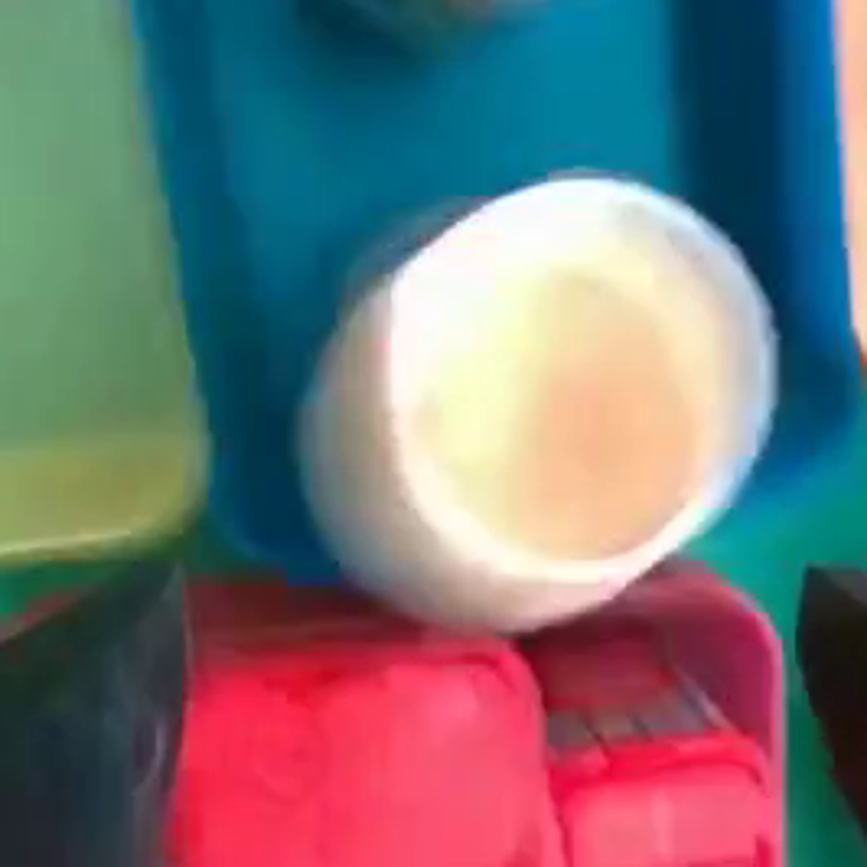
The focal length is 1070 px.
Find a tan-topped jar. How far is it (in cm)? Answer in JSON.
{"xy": [539, 399], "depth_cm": 14.7}
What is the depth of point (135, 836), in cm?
9.0
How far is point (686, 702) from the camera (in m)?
0.207
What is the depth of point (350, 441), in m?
0.152
